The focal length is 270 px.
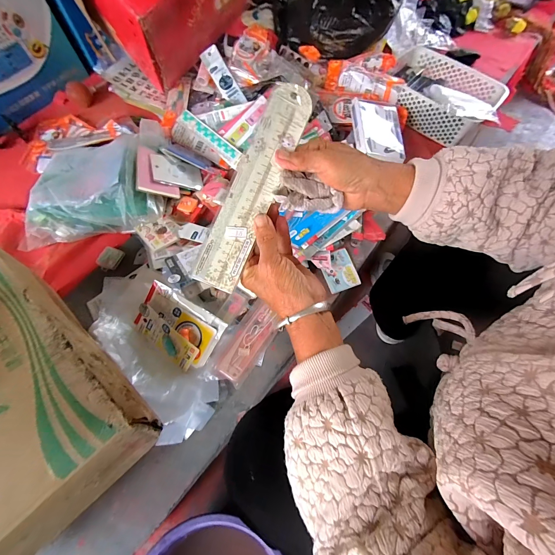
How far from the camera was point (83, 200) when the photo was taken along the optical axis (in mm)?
566

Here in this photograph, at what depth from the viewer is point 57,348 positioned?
358mm

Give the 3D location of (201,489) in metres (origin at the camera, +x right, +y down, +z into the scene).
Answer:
(-0.152, 0.424, 0.544)

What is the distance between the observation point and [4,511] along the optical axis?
0.271 metres

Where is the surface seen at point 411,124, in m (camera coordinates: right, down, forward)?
(0.380, -0.432, 0.769)

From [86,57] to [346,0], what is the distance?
767 millimetres

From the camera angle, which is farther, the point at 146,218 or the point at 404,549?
the point at 146,218

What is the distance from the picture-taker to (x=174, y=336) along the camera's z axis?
19.34 inches

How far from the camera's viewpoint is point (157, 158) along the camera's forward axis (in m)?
0.615

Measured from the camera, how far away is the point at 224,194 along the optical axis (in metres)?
0.639

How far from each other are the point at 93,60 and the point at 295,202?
98.5 cm

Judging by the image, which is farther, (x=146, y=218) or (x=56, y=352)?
(x=146, y=218)

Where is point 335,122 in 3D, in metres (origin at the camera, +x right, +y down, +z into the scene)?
(0.156, -0.413, 0.726)

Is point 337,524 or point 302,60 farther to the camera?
point 302,60

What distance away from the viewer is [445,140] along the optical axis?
29.06 inches

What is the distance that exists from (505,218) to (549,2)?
5.032 feet

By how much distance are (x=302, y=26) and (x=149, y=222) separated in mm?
719

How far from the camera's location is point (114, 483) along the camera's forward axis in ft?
1.381

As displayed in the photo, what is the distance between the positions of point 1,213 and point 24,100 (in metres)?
0.362

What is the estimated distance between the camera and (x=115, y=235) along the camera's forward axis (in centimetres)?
62.1

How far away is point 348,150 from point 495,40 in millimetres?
1241

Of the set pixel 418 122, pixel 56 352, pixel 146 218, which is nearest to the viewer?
pixel 56 352

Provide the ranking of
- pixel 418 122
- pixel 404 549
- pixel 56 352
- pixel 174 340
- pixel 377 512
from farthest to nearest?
1. pixel 418 122
2. pixel 174 340
3. pixel 56 352
4. pixel 377 512
5. pixel 404 549
